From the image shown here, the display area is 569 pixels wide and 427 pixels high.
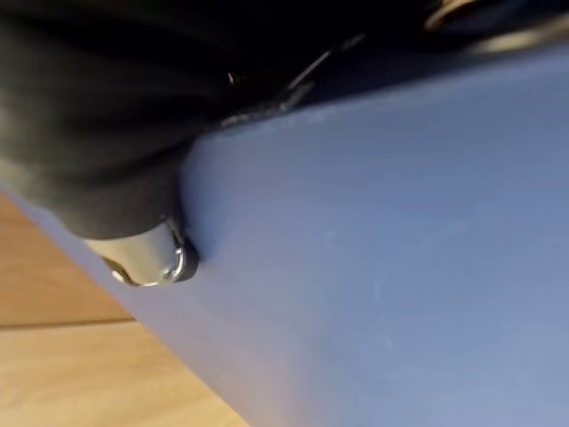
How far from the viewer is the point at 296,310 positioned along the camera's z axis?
0.283ft

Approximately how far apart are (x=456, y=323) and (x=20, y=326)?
19.76 inches

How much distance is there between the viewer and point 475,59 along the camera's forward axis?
0.116 ft

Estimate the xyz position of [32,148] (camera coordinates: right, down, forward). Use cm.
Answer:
(-4.4, -1.4, 4.9)

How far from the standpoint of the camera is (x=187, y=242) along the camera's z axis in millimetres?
96

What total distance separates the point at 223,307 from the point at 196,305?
0.073 feet

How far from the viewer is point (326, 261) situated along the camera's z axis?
6.7 centimetres

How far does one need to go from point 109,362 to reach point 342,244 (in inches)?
19.47

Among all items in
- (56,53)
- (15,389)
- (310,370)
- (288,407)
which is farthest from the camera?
(15,389)

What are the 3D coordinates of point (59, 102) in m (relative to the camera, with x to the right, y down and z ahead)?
(-0.037, -0.021, 0.046)

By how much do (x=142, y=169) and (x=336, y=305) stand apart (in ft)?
0.20

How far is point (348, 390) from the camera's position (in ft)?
0.32

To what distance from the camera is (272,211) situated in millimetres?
68

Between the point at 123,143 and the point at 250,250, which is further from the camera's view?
the point at 250,250

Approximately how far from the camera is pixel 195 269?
102 millimetres

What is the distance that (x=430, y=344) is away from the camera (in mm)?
62

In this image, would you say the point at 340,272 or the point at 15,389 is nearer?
the point at 340,272

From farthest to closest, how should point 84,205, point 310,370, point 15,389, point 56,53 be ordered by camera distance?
point 15,389 > point 310,370 > point 84,205 > point 56,53

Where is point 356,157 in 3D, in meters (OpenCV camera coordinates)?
(0.014, -0.012, 0.048)

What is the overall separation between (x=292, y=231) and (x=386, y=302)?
2.7cm

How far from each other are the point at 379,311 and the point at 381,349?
0.01 metres

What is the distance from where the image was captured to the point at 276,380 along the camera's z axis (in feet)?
0.42

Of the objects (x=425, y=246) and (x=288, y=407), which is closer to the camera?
(x=425, y=246)
